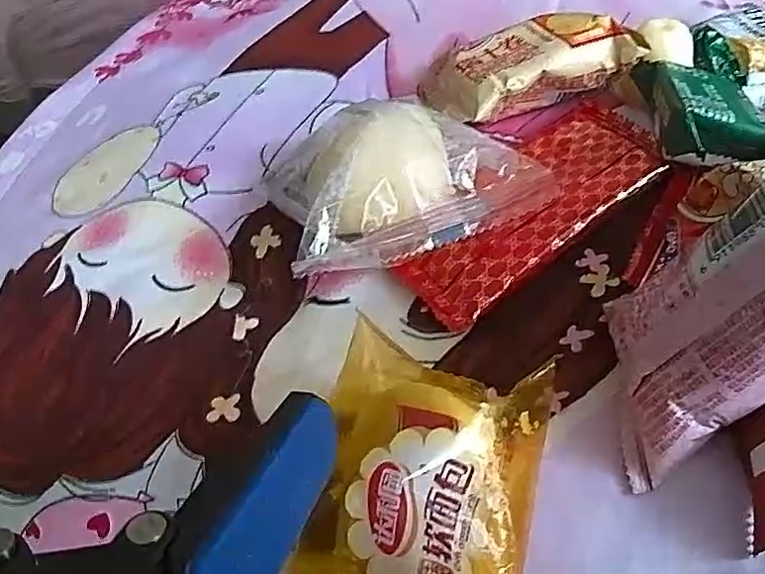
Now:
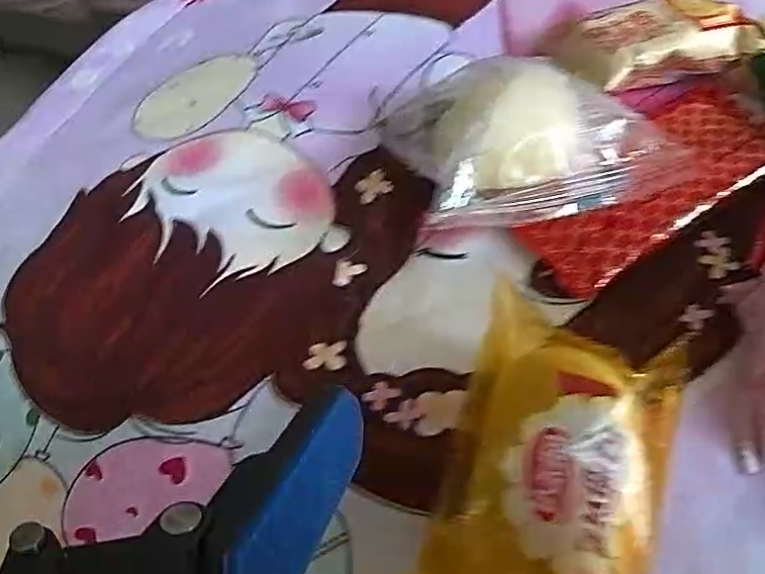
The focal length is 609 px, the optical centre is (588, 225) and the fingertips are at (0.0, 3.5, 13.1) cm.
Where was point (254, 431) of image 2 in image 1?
[166, 483]
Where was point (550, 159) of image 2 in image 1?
[409, 197]
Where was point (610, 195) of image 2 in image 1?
[469, 225]
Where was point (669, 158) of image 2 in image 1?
[527, 181]
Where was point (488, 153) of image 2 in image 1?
[348, 198]
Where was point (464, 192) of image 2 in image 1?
[324, 239]
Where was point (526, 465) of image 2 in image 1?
[367, 500]
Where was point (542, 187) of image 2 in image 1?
[402, 225]
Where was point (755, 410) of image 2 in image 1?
[635, 428]
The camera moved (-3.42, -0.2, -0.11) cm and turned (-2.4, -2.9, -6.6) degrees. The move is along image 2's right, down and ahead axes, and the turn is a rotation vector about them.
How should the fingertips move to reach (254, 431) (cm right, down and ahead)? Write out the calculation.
Same point in image 1: (166, 483)
Lens distortion: too large to triangulate
Depth by eye ≈ 15.7 cm
Right of the camera ≈ -10.1 cm
Down from the camera ≈ 6.2 cm
From the fingertips = (right, down, depth) − fingertips = (-10.1, 6.2, 15.7) − (0.0, 3.5, 13.1) = (-10.1, 2.7, 2.6) cm
Between the fingers? no
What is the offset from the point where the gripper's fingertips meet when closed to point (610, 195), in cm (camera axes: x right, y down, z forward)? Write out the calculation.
Same point in image 1: (469, 225)
Lens distortion: small
Without the rotation = (469, 225) rotated by (2.4, 2.9, 6.6) degrees = (503, 188)
Disparity in x = 503 − 610 = -107 px
Pixels from centre = 503 − 588 = -85 px
Depth = (focal length × move right − pixels from centre × move ahead) ÷ disparity = (609 × (-3.42) − (-85) × (-0.11)) ÷ (-107) = (-2082.78 − 9.35) ÷ (-107) = -2092.13 ÷ (-107) = 19.6 cm
Right of the camera = (x − centre x) × depth ÷ focal length = (610 − 588) × 19.6 ÷ 609 = 0.7 cm
Down from the camera = (y − centre y) × depth ÷ focal length = (195 − 225) × 19.6 ÷ 609 = -1.0 cm
From the fingertips = (right, down, depth) − fingertips = (0.7, -1.0, 19.6) − (0.0, 3.5, 13.1) = (0.7, -4.5, 6.5) cm
Between the fingers? no
